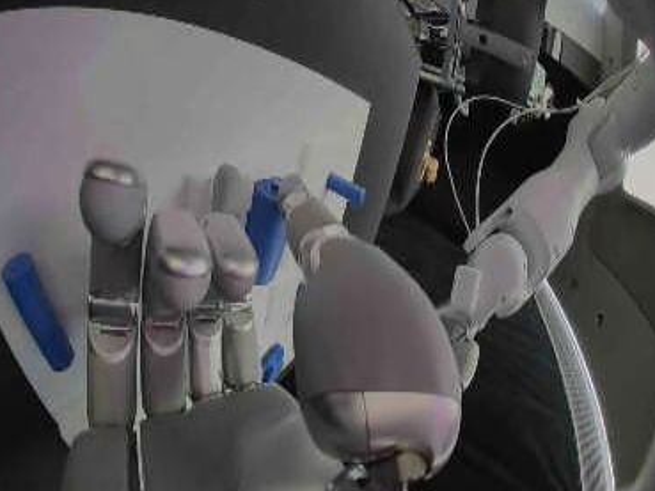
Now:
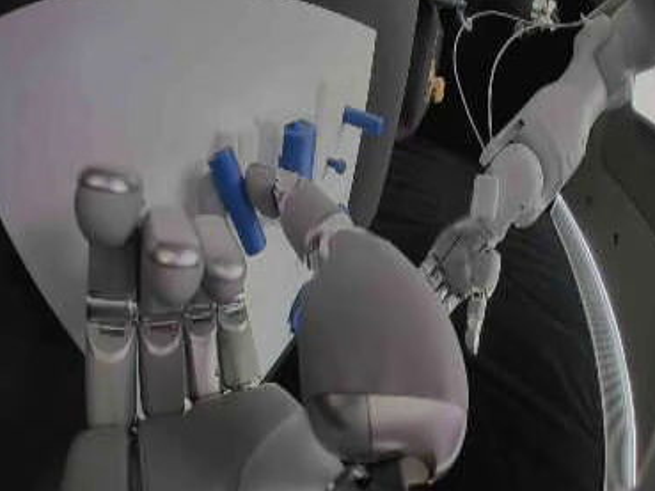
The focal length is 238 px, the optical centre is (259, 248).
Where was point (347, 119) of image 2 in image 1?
[331, 186]
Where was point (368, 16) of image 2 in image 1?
[362, 88]
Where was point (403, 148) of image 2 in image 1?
[391, 224]
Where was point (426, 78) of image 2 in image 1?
[421, 158]
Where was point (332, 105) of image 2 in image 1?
[317, 170]
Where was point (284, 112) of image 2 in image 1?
[267, 168]
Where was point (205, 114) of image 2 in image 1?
[180, 154]
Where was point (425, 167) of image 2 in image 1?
[412, 244]
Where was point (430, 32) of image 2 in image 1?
[427, 114]
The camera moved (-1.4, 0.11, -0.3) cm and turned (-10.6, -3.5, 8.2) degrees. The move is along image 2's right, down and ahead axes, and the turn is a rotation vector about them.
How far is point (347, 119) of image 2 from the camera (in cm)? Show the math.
Match in image 1: (331, 186)
Lens distortion: too large to triangulate
Depth: about 23.5 cm
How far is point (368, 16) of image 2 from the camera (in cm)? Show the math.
Match in image 1: (362, 88)
Lens distortion: too large to triangulate
Depth: about 22.4 cm
